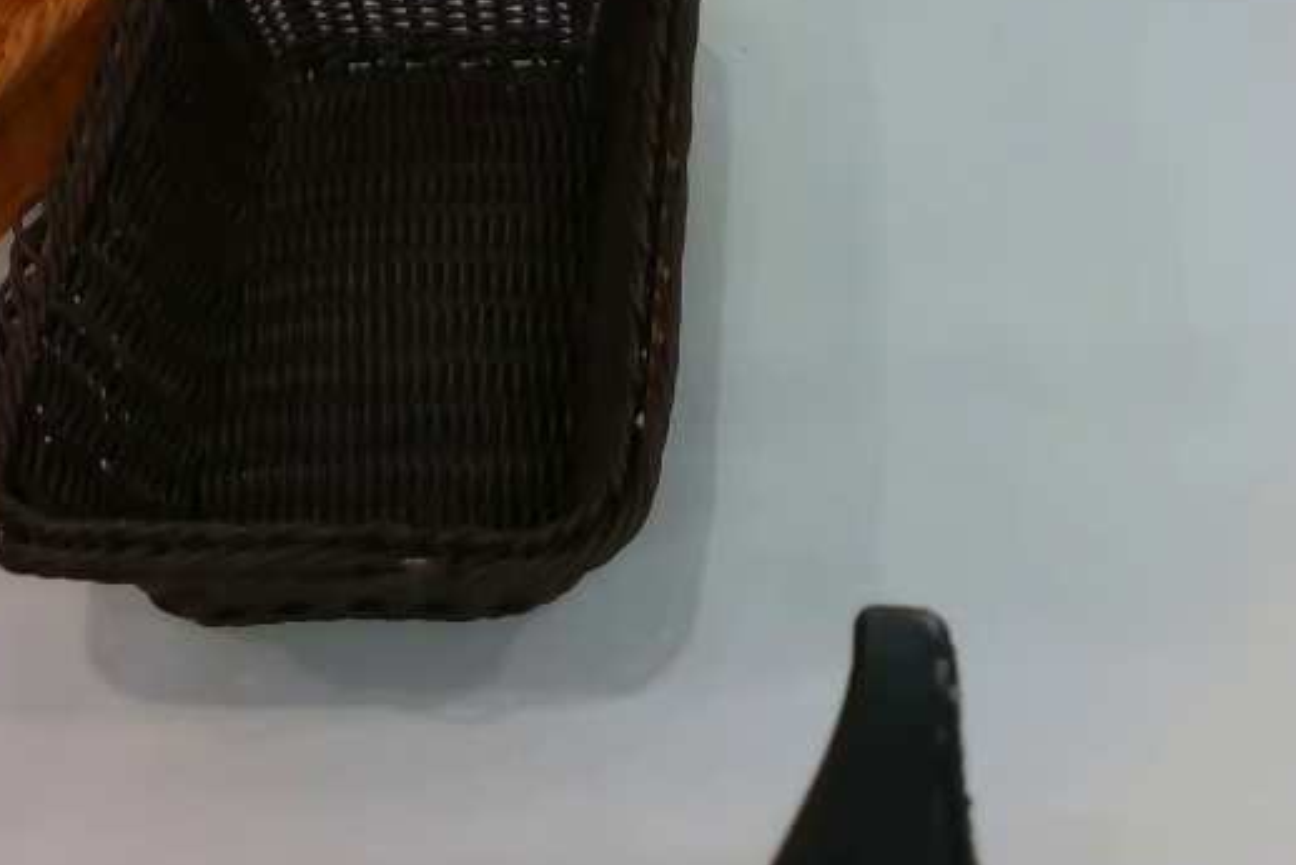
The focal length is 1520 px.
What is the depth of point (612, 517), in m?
0.42
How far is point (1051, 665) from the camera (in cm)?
47.5
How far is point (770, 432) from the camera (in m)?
0.52
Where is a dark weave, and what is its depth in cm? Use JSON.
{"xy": [334, 339], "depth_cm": 53.6}
